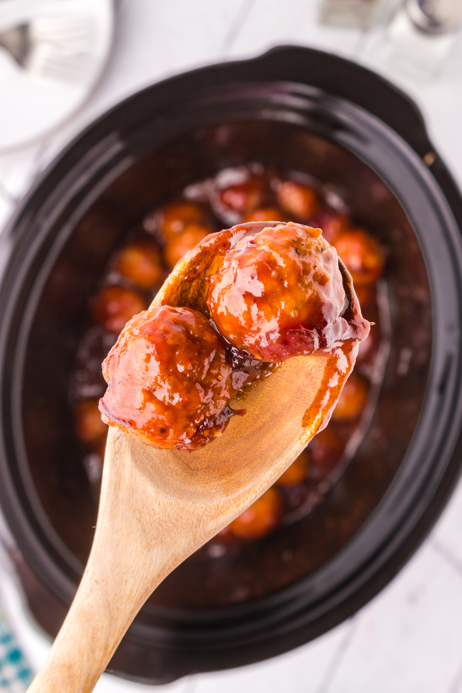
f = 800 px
The estimated width of the glazed meatball @ (280, 294) is 32 millimeters.
From the lens, the glazed meatball @ (280, 294) is about 188 millimeters away.
